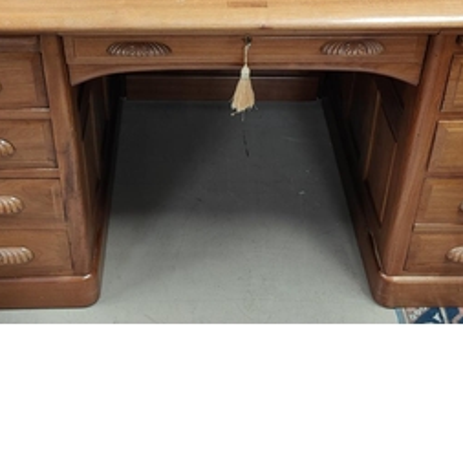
Input: Depth to the central drawer, please.
[A] 4.87 m
[B] 1.89 m
[C] 3.04 m
Output: [B] 1.89 m
Input: What's the real length of the central drawer, longest dimension?
[A] 0.19 m
[B] 0.65 m
[C] 0.29 m
[D] 0.43 m
Output: [B] 0.65 m
